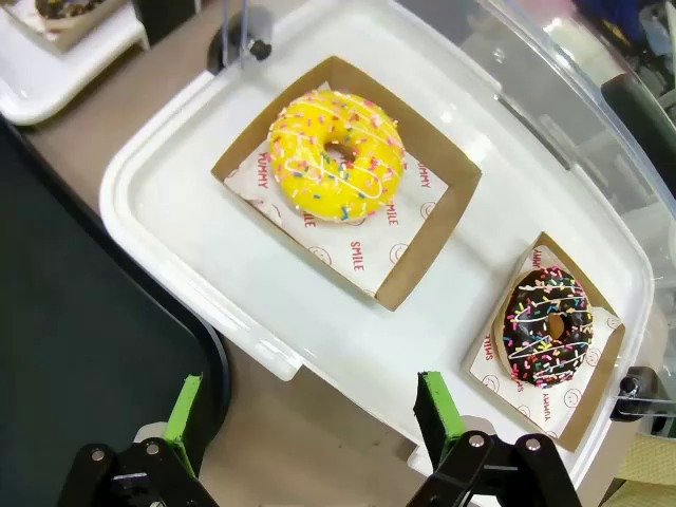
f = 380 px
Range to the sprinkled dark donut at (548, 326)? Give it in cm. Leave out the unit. 25.3
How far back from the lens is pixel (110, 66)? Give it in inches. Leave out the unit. 9.8
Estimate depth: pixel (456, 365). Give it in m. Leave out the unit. 0.264
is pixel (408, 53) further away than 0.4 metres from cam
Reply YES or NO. NO
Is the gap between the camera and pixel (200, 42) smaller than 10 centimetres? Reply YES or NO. NO
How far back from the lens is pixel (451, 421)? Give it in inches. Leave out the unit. 4.0
